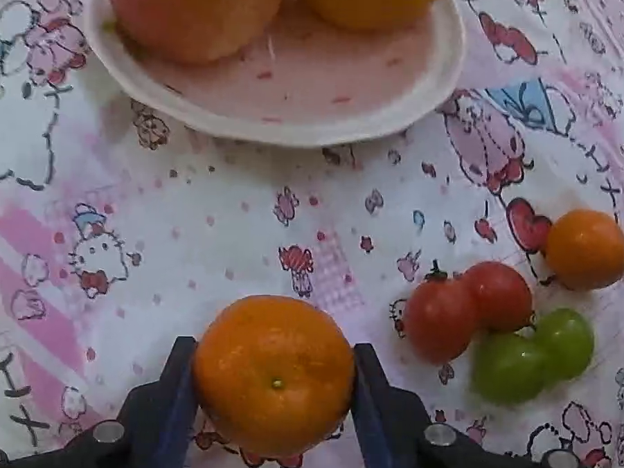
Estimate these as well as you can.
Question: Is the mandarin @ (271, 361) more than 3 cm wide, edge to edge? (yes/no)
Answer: Yes

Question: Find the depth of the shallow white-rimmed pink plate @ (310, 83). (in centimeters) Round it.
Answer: 20 cm

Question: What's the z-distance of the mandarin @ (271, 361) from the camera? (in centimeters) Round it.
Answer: 10 cm

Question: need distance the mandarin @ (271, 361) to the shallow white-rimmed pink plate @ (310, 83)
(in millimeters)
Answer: 149 mm

